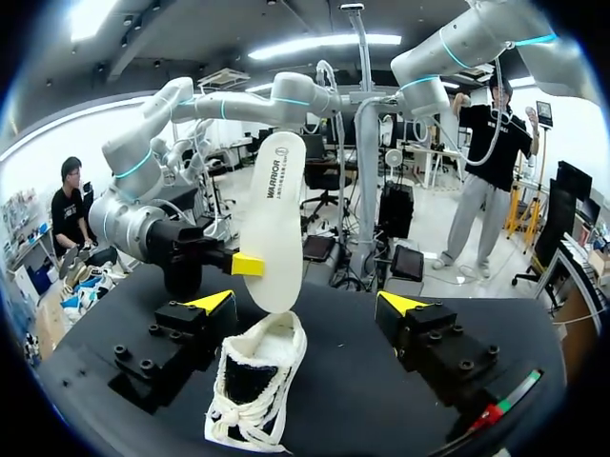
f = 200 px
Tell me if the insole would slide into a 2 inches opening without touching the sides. no
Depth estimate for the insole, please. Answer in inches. 9.8 inches
